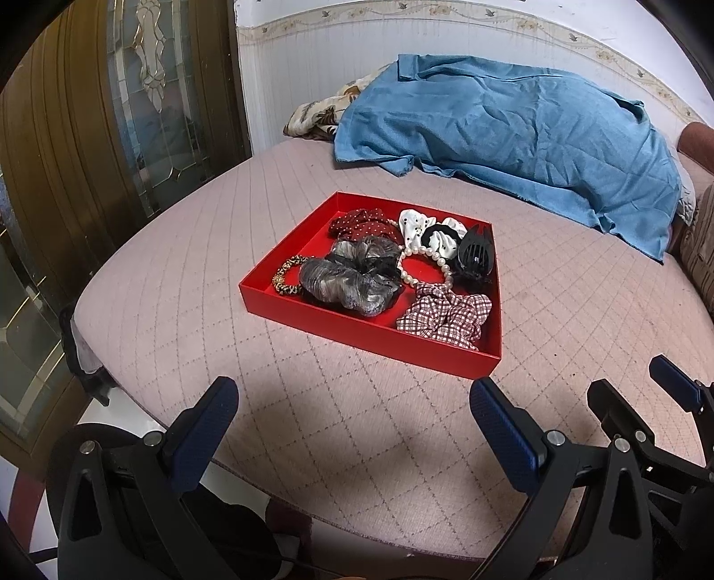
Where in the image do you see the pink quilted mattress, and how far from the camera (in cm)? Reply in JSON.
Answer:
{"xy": [179, 320], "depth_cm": 25.9}

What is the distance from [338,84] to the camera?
80.7 cm

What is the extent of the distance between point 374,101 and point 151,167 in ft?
2.491

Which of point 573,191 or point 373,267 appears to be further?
point 573,191

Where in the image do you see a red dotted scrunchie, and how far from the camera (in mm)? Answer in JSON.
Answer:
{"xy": [362, 225], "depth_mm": 322}

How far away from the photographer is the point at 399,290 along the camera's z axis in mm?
234

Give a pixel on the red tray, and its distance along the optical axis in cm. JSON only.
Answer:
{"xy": [285, 254], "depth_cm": 30.3}

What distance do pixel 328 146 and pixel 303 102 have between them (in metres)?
0.460

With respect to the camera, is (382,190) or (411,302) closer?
(411,302)

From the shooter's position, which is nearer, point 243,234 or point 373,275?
point 373,275

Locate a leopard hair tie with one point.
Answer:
(285, 278)

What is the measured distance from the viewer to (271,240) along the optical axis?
0.364 meters

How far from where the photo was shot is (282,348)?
23.5 centimetres

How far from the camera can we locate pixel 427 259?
325 millimetres

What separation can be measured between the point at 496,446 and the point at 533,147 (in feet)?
2.128

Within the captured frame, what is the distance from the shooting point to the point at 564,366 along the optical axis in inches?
8.31

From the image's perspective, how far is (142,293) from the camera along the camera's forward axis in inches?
11.66

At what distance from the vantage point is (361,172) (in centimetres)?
55.8

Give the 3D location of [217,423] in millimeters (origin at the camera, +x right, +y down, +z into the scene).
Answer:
(-49, 45, 82)

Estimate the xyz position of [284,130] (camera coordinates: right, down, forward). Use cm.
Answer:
(-25.2, -59.5, 81.6)

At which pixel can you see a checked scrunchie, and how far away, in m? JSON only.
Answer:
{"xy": [446, 313], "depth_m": 0.227}

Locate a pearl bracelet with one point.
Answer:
(425, 267)

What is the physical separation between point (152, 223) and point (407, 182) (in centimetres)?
56.1
